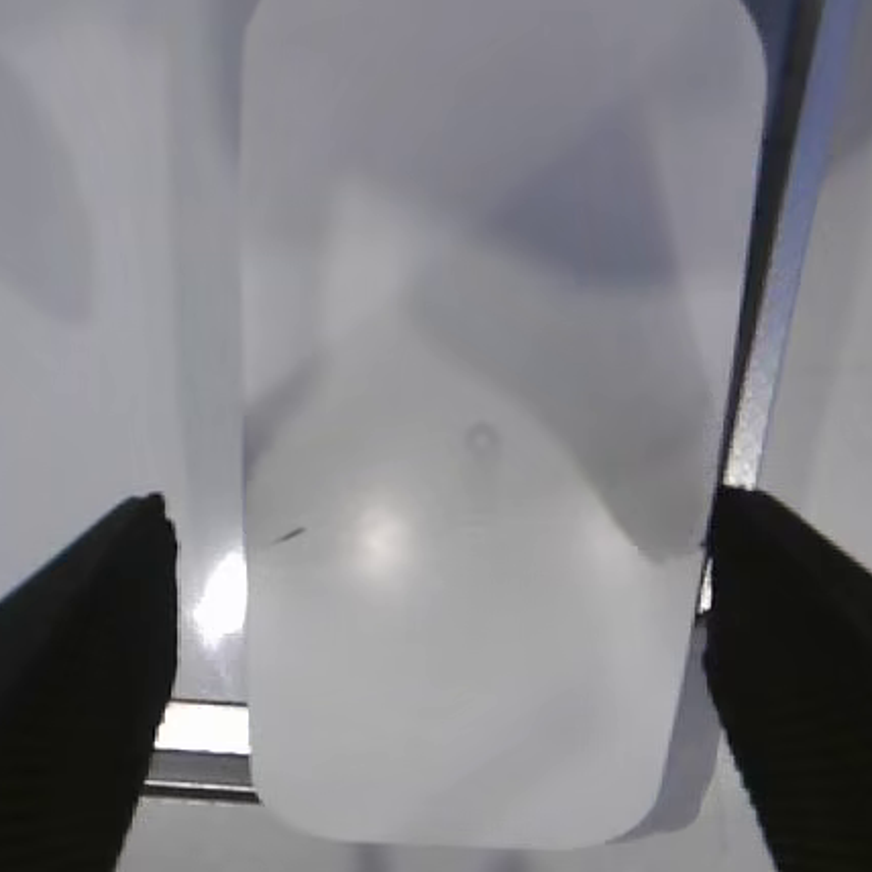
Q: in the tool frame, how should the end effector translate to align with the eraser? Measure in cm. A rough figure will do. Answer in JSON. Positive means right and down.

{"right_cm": 1, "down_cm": -2}

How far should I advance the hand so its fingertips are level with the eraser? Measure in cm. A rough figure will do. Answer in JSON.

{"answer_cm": 1}

